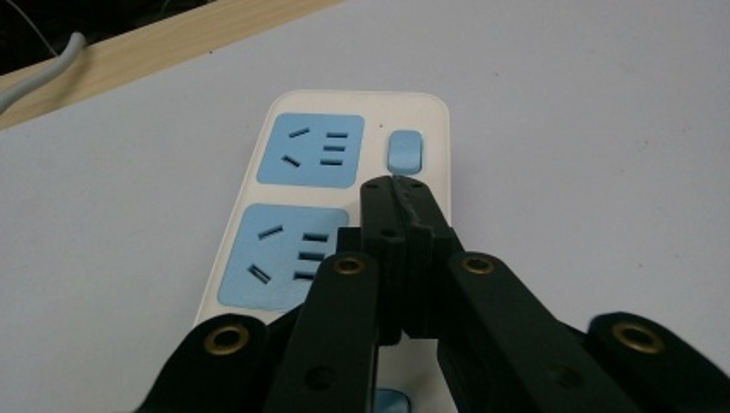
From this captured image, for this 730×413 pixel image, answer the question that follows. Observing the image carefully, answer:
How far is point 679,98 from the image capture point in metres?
0.172

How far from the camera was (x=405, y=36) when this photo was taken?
0.212 meters

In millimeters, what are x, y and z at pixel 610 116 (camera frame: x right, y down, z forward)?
(113, -41, 169)

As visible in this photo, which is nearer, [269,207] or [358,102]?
[269,207]

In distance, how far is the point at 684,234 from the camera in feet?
0.445

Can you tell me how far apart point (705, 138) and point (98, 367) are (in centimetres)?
25.3

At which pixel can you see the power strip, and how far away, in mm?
(259,214), 120 mm

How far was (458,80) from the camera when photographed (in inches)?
7.47

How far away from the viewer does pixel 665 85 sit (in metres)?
0.177

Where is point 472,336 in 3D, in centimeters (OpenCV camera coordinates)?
(1.8, 2.2, 6.2)

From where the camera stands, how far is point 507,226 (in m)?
0.143

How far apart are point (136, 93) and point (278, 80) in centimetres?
8.0

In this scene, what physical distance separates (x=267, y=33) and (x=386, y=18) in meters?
0.073

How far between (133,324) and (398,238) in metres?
0.112

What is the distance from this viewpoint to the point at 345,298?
2.50 inches

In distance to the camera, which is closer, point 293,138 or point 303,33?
point 293,138

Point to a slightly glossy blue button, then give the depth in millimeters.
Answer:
[405, 152], 127 millimeters

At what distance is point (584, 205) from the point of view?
14.5 centimetres
